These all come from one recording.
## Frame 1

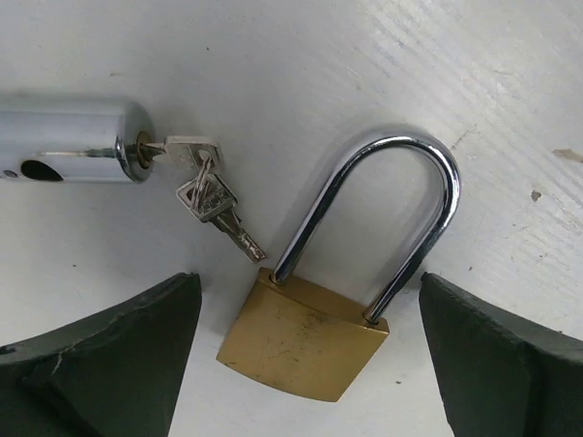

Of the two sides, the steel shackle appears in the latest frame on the right.
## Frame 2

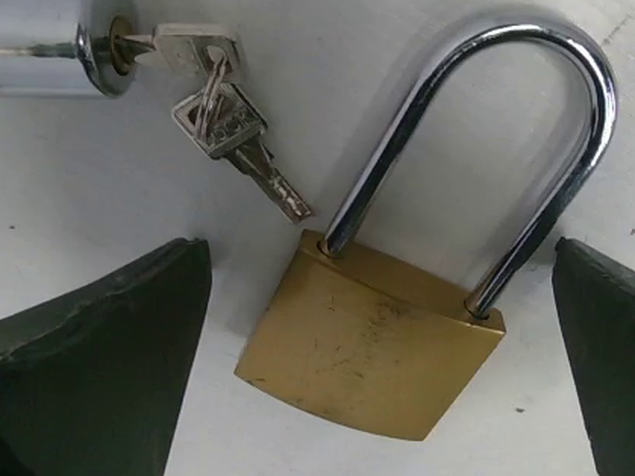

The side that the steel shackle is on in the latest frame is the right.
